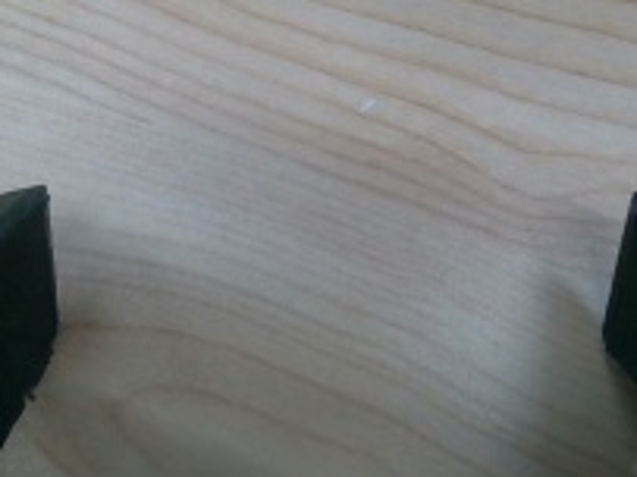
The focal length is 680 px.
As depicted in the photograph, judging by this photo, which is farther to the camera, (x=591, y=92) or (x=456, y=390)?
(x=591, y=92)

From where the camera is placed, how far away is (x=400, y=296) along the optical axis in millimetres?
104

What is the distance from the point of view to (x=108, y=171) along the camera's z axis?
0.11 meters

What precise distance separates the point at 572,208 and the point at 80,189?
3.13 inches

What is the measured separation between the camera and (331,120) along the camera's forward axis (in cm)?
11.6

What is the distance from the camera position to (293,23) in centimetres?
12.4

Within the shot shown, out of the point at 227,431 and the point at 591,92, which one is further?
the point at 591,92

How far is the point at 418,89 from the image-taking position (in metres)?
0.12

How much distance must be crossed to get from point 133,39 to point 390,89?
0.05 metres

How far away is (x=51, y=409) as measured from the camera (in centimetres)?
9.4

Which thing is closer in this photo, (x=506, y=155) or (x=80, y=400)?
(x=80, y=400)

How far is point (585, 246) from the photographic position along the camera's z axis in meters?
0.11

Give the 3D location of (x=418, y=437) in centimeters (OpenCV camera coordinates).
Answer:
(1.4, 2.7, 9.6)

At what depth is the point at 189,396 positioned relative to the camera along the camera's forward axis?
0.10 meters

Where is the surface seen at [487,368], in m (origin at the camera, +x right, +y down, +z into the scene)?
(0.024, 0.018, 0.101)

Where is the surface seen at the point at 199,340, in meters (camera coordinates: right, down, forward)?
(-0.017, 0.015, 0.099)

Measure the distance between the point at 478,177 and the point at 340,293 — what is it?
0.03 m

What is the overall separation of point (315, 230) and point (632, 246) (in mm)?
44

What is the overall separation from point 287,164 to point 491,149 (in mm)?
34

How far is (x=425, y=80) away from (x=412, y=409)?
57 millimetres

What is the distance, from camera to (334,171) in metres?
0.11
